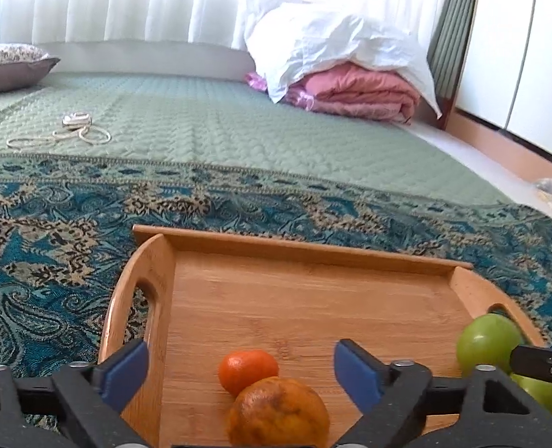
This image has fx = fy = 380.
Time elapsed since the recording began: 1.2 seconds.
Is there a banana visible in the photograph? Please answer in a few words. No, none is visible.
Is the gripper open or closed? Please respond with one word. Open
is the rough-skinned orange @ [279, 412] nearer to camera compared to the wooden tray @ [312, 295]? yes
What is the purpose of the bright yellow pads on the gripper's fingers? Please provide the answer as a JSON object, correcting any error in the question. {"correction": "The pads on the gripper's fingers are blue, not yellow.", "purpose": "They appear to be the surfaces that contact an object during grasping."}
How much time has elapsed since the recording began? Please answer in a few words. 1.2 seconds
